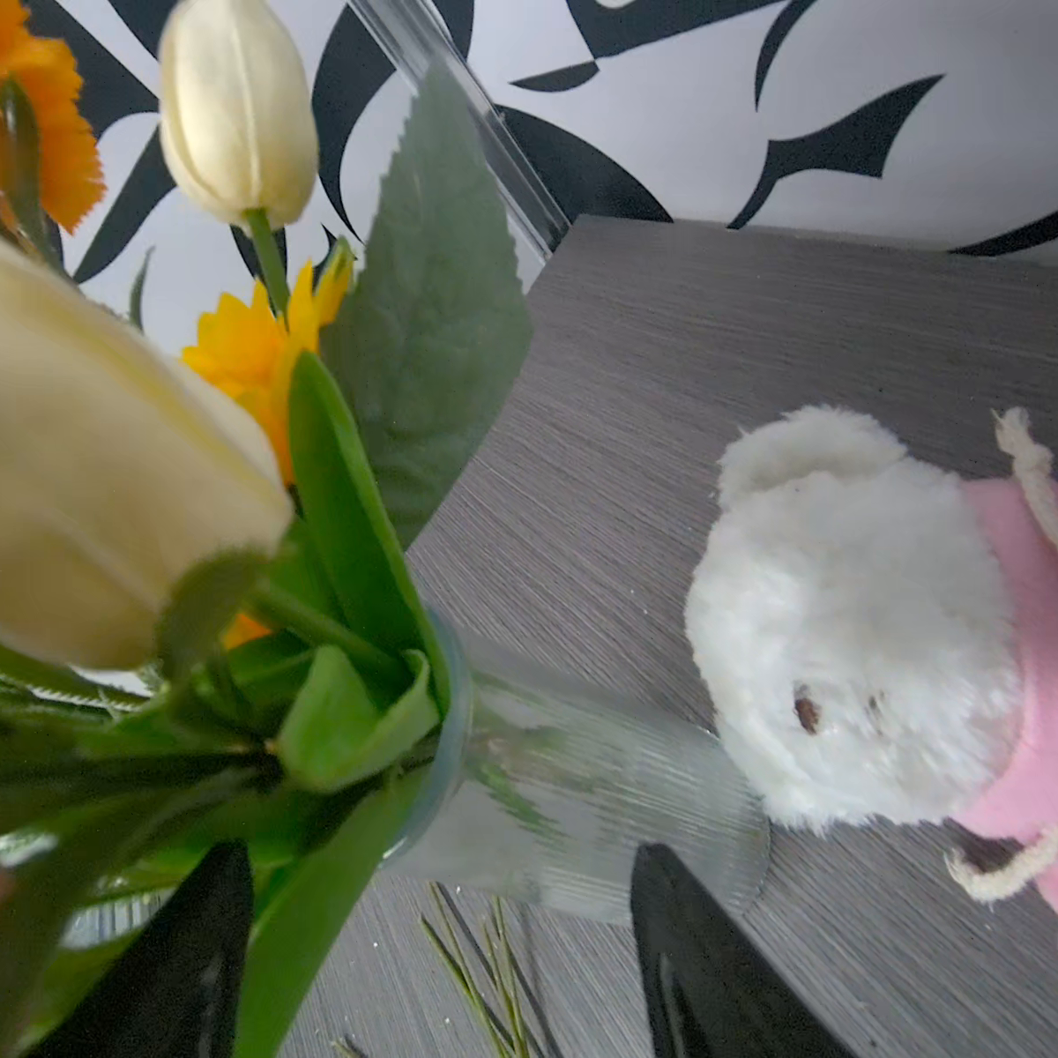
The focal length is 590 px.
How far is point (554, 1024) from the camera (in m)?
0.282
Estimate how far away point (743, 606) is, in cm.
20.4
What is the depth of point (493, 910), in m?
0.324
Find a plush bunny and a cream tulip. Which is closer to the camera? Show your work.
Plush bunny: at (1051, 663), depth ≈ 15.3 cm
Cream tulip: at (240, 141), depth ≈ 12.3 cm
Depths: 12.3 < 15.3
Closer: cream tulip
